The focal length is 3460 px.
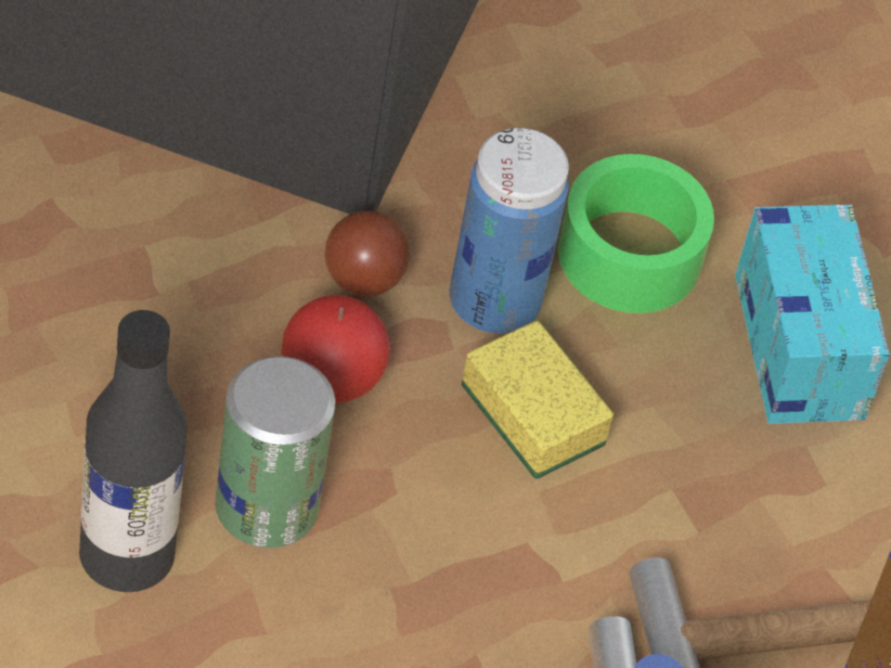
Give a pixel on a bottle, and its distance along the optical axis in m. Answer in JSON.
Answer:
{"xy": [134, 464], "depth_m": 2.040}

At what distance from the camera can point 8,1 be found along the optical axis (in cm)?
230.6

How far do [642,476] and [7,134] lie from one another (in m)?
0.496

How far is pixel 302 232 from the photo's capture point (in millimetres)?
2337

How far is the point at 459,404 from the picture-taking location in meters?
2.266

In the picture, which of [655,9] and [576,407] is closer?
[576,407]

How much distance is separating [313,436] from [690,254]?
1.119 feet

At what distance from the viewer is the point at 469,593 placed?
85.76 inches

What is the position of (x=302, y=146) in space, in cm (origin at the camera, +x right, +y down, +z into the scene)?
(-9.6, -12.6, 231.5)

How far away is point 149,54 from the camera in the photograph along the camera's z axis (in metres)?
2.297

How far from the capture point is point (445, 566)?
2.189 m

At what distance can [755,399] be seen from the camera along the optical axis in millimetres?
2296

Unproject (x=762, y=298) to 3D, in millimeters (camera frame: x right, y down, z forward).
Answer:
(209, -24, 2288)

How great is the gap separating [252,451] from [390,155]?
12.28 inches

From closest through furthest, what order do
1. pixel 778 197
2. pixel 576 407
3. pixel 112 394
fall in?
pixel 112 394
pixel 576 407
pixel 778 197

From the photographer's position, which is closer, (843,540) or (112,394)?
(112,394)

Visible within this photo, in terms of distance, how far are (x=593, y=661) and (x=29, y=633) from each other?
348 mm

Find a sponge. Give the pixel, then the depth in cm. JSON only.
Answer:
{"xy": [536, 399], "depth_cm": 223.1}

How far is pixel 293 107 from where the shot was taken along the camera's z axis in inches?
90.06
